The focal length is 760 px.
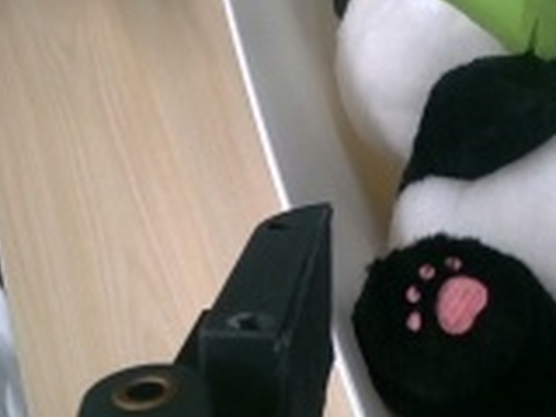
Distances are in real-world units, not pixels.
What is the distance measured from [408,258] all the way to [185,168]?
233mm

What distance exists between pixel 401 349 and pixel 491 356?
2.0 centimetres

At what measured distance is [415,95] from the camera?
0.240 m

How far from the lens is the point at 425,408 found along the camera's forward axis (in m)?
0.161

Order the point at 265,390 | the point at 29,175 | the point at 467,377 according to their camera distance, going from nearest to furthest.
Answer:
the point at 265,390
the point at 467,377
the point at 29,175

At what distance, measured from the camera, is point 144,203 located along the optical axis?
392 millimetres

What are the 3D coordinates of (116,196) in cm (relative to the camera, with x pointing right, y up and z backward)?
(-8.0, 0.6, -40.0)

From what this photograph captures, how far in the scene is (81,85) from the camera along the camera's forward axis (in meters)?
0.441

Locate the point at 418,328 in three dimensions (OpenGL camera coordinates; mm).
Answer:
(31, -26, -164)

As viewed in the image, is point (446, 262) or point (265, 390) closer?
point (265, 390)

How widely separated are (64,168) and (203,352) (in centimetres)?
36.3

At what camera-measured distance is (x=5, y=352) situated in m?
0.484

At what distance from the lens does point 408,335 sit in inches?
6.46

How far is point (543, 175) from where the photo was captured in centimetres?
19.2

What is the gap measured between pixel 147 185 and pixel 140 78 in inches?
2.66

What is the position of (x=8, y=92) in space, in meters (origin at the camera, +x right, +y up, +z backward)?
(-0.151, 0.067, -0.459)

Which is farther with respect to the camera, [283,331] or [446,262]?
[446,262]

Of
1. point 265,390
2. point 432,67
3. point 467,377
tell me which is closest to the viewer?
point 265,390

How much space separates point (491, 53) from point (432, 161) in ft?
0.121

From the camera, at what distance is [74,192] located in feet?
1.349

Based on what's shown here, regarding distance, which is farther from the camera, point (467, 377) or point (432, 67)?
point (432, 67)

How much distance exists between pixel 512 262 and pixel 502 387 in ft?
0.097

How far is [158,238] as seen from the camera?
0.380m
